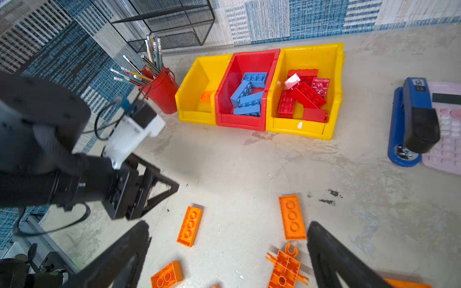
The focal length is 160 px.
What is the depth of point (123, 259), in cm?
7.3
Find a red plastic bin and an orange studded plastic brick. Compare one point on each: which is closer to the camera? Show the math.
Red plastic bin: pixel (247, 62), depth: about 42.0 cm
Orange studded plastic brick: pixel (292, 217), depth: about 27.2 cm
Comparison: 27.2 < 42.0
Closer: orange studded plastic brick
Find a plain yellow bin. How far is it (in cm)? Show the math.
Pixel: (322, 57)
Edge pixels: (299, 135), (312, 46)
Span in pixels = sqrt((312 - 299)^2 + (135 - 46)^2) = 90 px
Real span: about 18.2 cm
Depth = focal length * real span / span in pixels = 160 * 18.2 / 90 = 32.4 cm
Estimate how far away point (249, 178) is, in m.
0.336
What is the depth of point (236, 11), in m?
0.515
